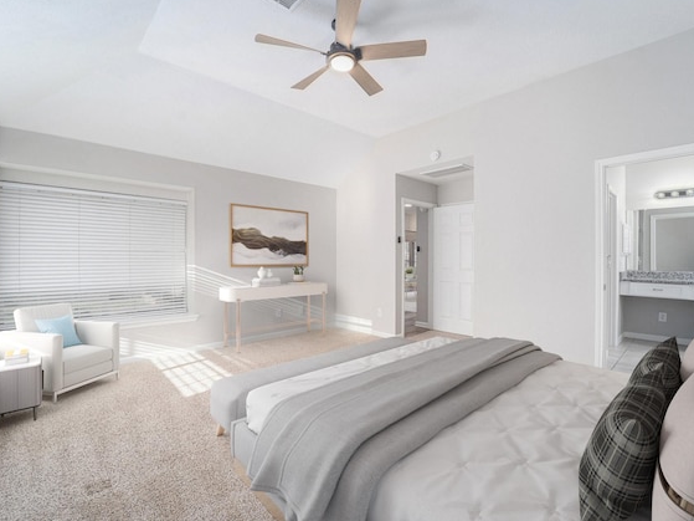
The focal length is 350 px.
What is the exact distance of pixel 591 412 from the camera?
4.84 ft

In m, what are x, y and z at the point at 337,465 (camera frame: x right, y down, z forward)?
(-0.03, 0.68, 1.15)

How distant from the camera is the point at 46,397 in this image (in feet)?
9.46

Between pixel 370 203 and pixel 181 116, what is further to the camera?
pixel 370 203

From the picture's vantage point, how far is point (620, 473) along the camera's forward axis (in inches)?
33.4

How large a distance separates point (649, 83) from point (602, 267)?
62.7 inches

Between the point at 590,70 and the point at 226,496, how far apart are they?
4375 millimetres

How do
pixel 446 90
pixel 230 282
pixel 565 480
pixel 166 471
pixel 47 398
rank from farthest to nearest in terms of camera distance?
pixel 230 282, pixel 446 90, pixel 47 398, pixel 166 471, pixel 565 480

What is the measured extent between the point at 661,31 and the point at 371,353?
3425 mm

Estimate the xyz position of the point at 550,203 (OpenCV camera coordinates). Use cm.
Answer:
(205, -58, 348)

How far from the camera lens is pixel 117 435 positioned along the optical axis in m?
2.34

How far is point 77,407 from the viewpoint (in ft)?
9.02

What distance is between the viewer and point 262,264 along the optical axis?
505 centimetres

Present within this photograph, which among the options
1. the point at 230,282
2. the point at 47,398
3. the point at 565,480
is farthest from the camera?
the point at 230,282

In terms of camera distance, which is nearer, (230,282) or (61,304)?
(61,304)

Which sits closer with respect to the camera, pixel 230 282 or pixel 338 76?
pixel 338 76

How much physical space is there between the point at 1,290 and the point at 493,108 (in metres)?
5.33

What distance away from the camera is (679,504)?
0.71 m

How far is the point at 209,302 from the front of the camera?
4.51 metres

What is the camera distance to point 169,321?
4.15 metres

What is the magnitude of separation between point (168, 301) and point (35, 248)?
1376 mm

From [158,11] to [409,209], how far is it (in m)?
6.44

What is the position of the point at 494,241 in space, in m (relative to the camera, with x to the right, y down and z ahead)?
(1.66, -0.21, 3.89)
